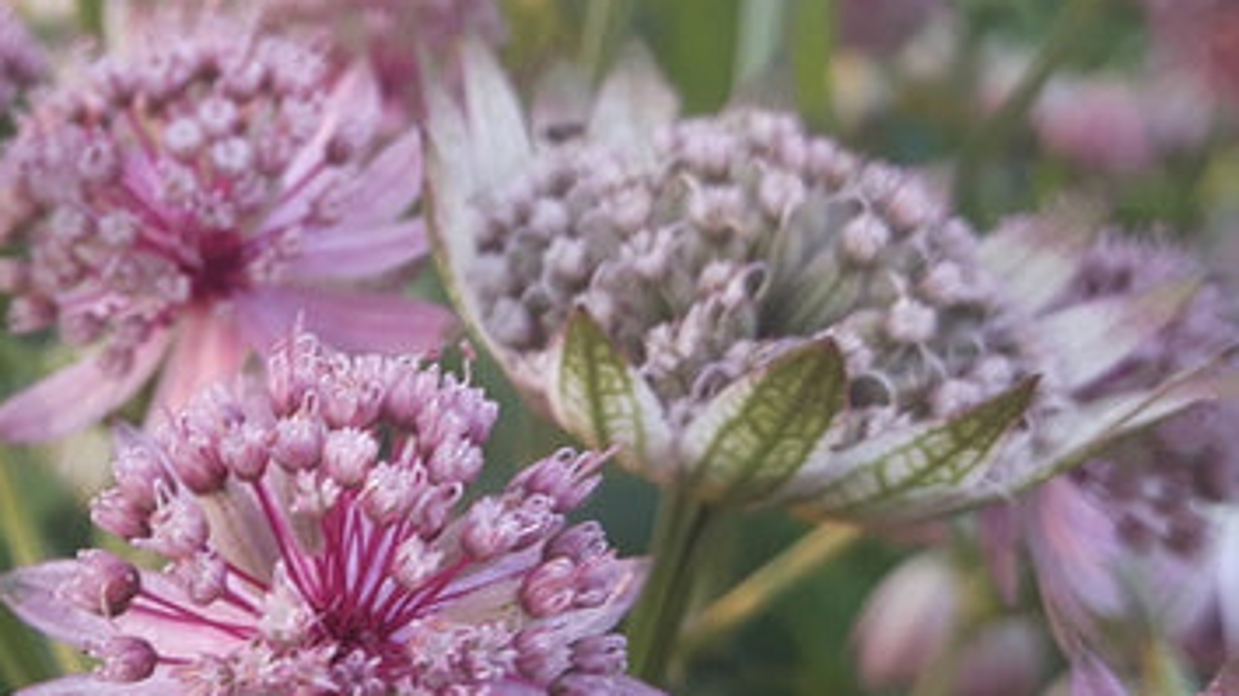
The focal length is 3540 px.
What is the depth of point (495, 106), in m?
0.17
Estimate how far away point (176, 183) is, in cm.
16.2
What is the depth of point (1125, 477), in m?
0.17
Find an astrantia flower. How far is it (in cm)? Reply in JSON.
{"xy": [768, 309], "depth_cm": 15.9}
